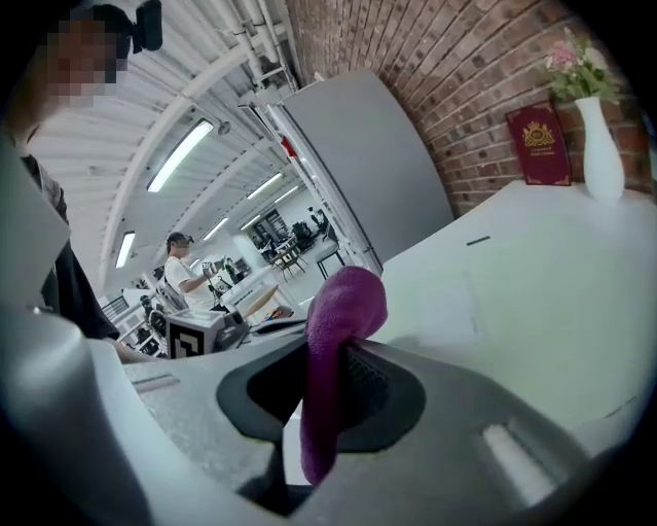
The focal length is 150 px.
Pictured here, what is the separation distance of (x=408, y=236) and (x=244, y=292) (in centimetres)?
139.2

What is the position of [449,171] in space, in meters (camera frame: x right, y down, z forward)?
(0.615, -0.457, 0.599)

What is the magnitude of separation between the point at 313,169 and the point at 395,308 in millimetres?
623

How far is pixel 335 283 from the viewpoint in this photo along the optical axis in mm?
115

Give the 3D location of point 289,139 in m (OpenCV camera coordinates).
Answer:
(-0.192, -0.616, 0.637)

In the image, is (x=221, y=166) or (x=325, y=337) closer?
(x=325, y=337)

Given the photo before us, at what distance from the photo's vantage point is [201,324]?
0.462ft

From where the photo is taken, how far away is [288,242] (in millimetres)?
4156

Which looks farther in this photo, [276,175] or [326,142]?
[276,175]

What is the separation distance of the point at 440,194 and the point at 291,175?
12.226 ft

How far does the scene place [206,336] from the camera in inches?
5.45

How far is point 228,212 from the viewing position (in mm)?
3575

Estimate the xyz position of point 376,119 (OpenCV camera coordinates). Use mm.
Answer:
(225, -648, 538)

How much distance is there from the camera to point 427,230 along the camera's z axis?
0.710m

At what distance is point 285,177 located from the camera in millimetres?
3531

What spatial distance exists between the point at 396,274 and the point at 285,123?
0.757 m

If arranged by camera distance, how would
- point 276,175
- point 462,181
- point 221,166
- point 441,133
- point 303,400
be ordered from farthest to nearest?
1. point 276,175
2. point 221,166
3. point 462,181
4. point 441,133
5. point 303,400

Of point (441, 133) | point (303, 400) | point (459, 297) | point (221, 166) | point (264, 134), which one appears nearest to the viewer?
point (303, 400)

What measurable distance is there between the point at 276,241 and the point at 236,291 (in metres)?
3.041

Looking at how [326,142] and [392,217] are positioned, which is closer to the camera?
[326,142]

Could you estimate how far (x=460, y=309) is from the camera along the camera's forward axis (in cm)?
18.5

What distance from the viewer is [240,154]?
8.294 ft

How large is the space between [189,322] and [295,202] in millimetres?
4173
